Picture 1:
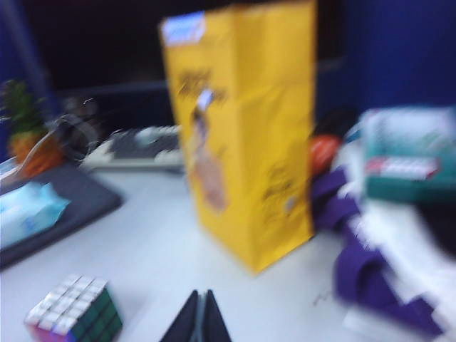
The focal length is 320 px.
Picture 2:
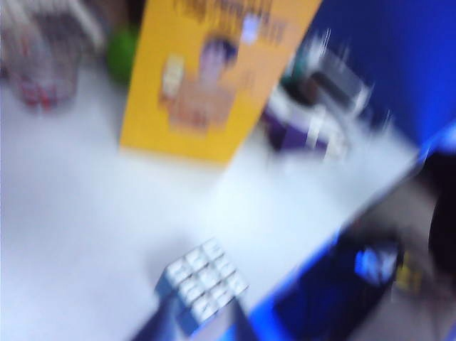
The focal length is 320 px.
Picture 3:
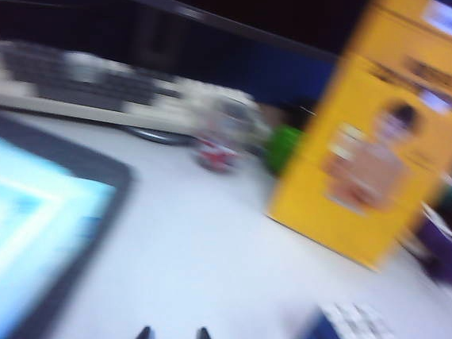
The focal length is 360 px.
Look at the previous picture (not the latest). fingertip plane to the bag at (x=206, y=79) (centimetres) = 29
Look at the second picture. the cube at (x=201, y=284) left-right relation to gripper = left
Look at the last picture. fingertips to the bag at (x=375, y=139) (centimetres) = 37
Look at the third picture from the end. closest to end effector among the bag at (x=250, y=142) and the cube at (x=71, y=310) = bag
